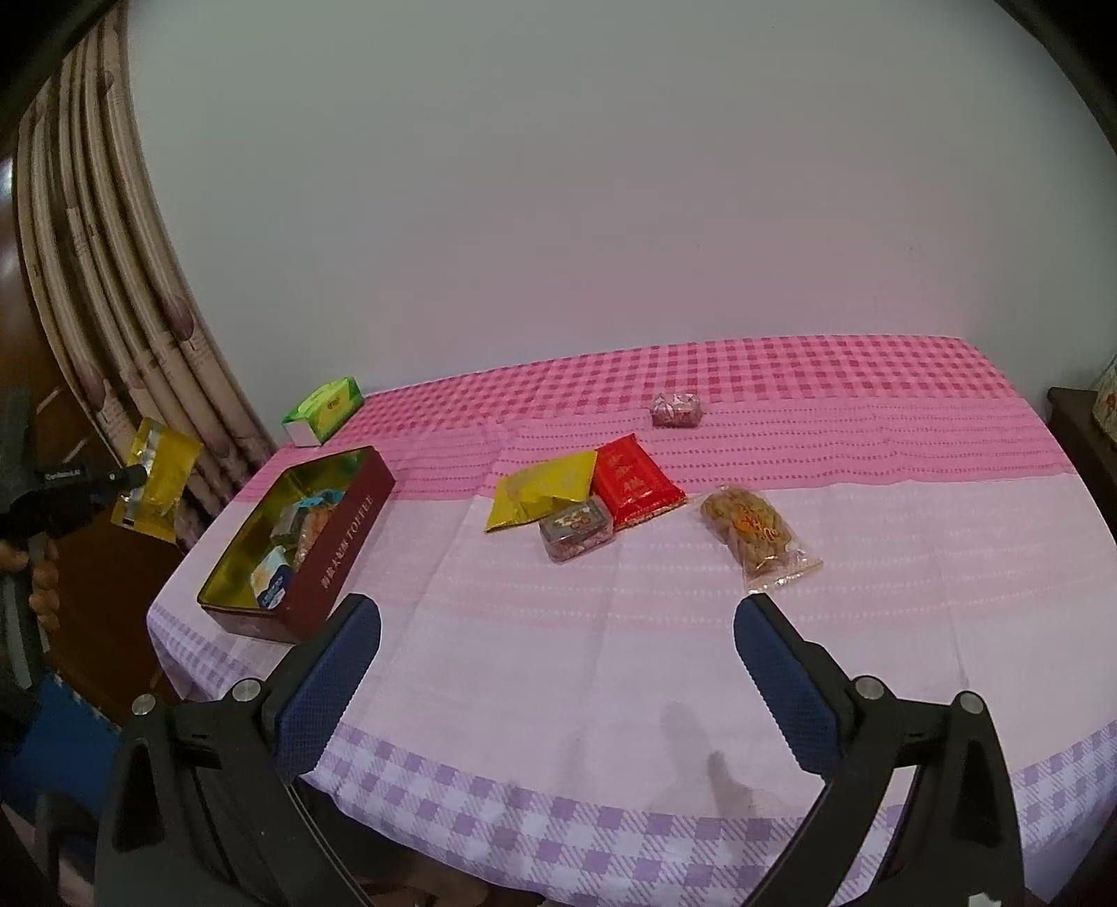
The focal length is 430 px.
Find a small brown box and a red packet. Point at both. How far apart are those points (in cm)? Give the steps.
Small brown box: at (577, 534), depth ≈ 30.8 cm
Red packet: at (636, 478), depth ≈ 34.8 cm
Offset in the image plane ≈ 6.4 cm
Depth offset = 34.8 - 30.8 = 4.0 cm
Total distance = √(offset in the image plane² + depth offset²) = √(6.4² + 4.0²) = 7.5 cm
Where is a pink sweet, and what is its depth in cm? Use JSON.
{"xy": [676, 409], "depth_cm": 39.8}
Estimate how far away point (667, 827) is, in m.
0.15
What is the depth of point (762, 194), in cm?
38.8
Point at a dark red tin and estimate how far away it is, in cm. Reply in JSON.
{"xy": [343, 552], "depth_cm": 37.4}
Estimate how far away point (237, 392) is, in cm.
92.4
